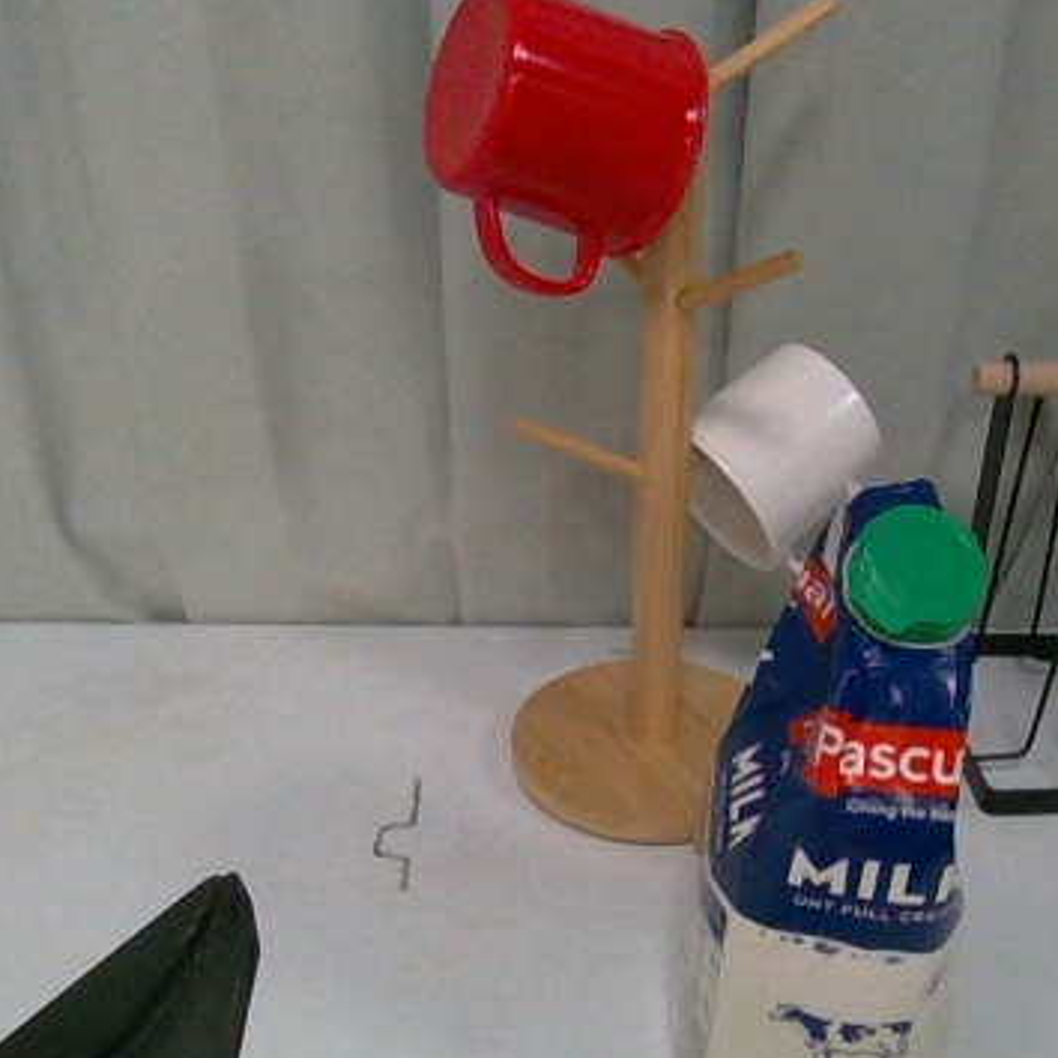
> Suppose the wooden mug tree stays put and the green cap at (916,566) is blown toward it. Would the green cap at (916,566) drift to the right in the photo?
no
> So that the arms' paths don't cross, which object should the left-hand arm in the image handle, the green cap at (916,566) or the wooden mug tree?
the wooden mug tree
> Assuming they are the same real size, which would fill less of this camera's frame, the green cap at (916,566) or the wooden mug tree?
the wooden mug tree
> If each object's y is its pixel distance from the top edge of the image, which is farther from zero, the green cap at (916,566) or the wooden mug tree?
the wooden mug tree
